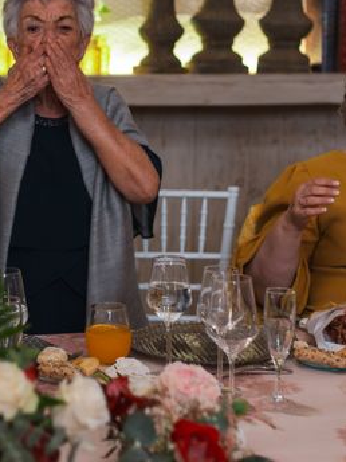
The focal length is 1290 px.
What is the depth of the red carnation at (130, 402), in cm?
134.9
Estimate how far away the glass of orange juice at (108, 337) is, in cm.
193.1
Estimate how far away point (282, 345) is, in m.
1.799
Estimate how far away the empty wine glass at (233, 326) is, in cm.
177.8
